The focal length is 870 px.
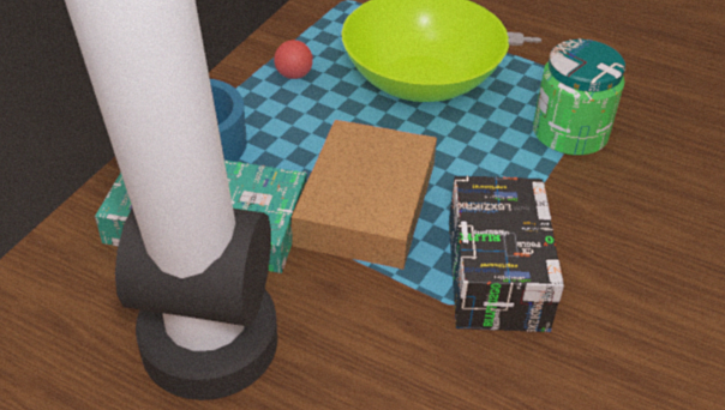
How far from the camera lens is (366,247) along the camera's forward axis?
2.487 ft

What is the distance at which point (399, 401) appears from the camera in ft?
2.203

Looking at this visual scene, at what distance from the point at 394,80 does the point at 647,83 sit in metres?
0.305

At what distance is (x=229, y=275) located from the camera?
23.18 inches

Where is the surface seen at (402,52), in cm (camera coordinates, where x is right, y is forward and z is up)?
(4.6, 99.6, 17.7)

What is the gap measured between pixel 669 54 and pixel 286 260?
1.774 ft

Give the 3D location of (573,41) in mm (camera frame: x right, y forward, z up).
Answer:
(209, 860, 163)

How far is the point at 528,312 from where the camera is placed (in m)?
0.704

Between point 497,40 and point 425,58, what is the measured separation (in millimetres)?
88

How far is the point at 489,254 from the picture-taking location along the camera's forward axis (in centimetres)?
70.1

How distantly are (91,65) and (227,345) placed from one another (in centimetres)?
28.1

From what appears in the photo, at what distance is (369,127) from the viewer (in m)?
0.845

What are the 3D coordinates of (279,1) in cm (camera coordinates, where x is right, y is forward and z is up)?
(-22.1, 227.6, 53.9)

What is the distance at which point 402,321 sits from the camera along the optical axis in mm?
726

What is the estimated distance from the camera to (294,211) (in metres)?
0.759

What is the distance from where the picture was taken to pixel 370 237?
2.455 ft

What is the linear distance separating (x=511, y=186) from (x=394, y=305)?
146 mm

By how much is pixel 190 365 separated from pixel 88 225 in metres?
0.217
